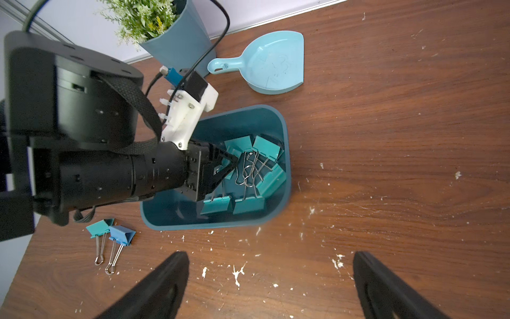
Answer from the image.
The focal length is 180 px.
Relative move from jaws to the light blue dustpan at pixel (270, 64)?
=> Right: 0.018m, up: 0.087m, forward: 0.370m
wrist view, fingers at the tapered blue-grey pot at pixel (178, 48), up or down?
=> Up
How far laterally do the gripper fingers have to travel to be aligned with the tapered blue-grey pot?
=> Left: 0.168m
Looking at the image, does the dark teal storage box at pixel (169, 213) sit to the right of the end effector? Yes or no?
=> No
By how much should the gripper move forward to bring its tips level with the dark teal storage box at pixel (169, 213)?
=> 0.184m
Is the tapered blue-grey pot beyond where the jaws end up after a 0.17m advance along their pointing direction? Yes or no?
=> Yes
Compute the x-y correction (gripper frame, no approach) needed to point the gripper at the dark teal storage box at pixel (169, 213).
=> Left: 0.166m, down: 0.136m
